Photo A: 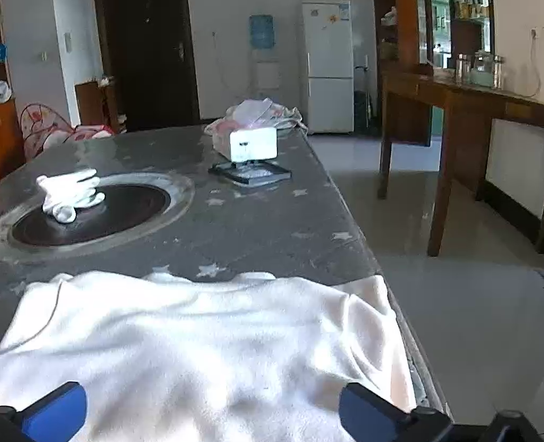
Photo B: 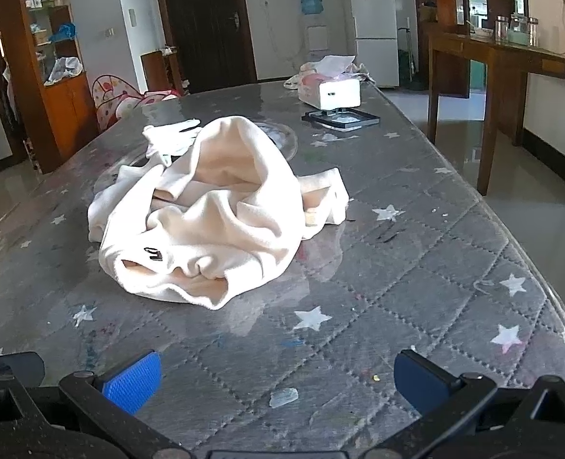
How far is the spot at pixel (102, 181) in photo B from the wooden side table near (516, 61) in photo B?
1.72 metres
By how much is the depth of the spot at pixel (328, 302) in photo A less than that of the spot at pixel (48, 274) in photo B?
0.05 metres
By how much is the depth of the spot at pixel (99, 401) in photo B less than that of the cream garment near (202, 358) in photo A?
0.15 metres
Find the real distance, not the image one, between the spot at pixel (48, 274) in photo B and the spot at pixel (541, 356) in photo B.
0.43 metres
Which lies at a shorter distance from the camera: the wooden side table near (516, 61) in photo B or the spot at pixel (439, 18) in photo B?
The wooden side table near (516, 61) in photo B
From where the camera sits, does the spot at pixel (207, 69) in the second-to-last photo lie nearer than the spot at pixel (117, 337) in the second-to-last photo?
No
